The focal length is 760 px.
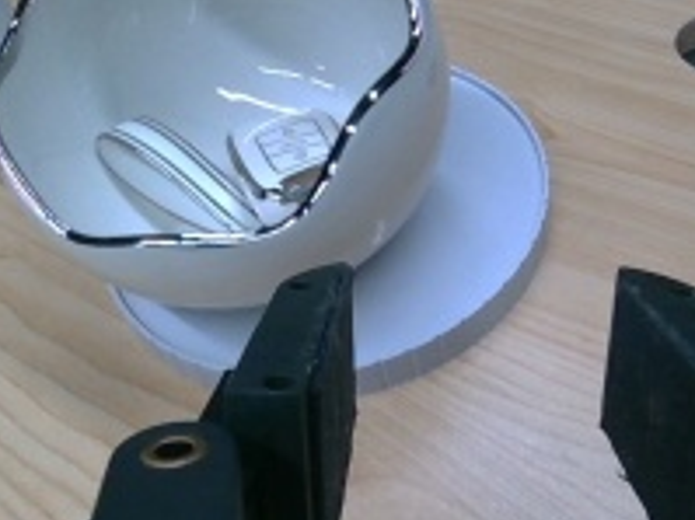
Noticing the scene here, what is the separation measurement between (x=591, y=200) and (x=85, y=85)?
184 millimetres

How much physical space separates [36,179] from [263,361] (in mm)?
169

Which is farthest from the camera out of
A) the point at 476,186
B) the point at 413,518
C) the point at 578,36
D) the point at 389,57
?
the point at 578,36

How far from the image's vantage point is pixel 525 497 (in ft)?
0.690

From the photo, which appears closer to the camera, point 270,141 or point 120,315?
point 270,141

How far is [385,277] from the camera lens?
10.10 inches

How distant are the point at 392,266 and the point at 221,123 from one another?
0.271 ft

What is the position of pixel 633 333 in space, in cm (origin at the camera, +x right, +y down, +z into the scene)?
(3.6, 0.9, 9.2)

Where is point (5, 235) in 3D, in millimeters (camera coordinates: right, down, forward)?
(-140, -10, 329)

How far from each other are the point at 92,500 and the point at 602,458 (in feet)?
0.511

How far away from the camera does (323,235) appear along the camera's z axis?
0.677ft

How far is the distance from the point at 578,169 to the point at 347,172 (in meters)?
0.131

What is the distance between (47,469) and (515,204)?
0.588 feet

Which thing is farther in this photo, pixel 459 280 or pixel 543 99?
pixel 543 99

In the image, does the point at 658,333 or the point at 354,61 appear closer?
the point at 658,333

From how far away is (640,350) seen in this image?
90 mm

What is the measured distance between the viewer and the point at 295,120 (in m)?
0.273

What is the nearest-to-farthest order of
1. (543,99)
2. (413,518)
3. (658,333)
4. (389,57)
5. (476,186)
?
(658,333) → (413,518) → (389,57) → (476,186) → (543,99)

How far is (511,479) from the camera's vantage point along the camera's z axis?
21.5 cm

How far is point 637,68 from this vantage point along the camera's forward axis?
1.067 ft

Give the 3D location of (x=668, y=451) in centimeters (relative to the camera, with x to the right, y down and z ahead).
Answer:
(3.6, 2.2, 8.2)

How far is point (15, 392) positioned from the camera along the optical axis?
27.3 centimetres

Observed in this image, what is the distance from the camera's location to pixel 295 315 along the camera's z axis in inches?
3.62
